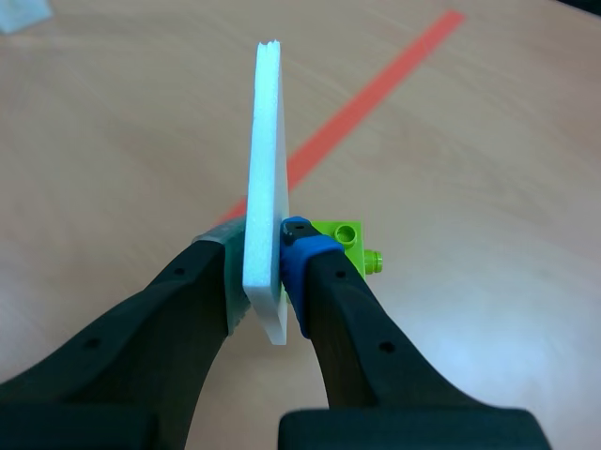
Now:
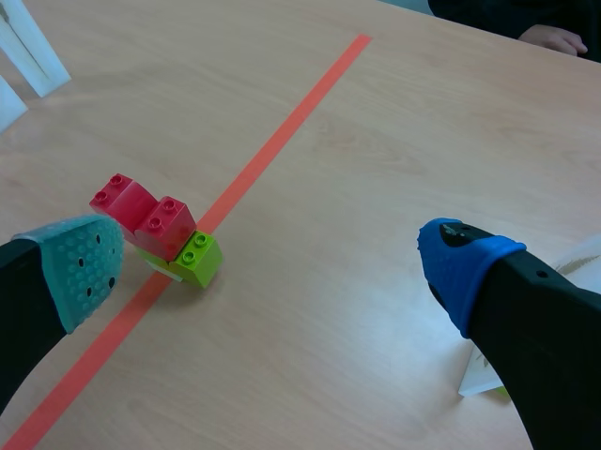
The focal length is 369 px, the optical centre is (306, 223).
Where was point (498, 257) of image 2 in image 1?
on the gripper
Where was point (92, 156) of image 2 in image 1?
[54, 124]
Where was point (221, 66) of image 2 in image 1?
[258, 26]
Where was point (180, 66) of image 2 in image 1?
[203, 19]
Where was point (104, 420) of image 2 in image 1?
out of view
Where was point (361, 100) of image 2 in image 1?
[449, 98]
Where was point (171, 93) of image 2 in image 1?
[184, 52]
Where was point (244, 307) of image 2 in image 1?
[237, 418]
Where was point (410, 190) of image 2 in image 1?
[522, 246]
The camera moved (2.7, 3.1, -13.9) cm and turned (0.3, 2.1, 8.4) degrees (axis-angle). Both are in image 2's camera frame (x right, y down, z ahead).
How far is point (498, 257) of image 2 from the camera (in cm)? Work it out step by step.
In image 1: it moves with the camera, so can't triangulate
Depth ≈ 8.3 cm
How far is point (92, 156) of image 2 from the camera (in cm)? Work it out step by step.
In image 1: (54, 124)
Lens distortion: small
Corrected for the turn = (54, 124) rotated by (-0.3, -2.1, -8.4) degrees = (22, 163)
Shift in x = 22 - 92 = -70 px
Pixels from centre = 22 - 306 = -284 px
Depth = (focal length · move right - pixels from centre · move ahead) / shift = (369 · 2.7 - (-284) · (-13.9)) / (-70) = (996.3 - 3947.6) / (-70) = -2951.3 / (-70) = 42.2 cm
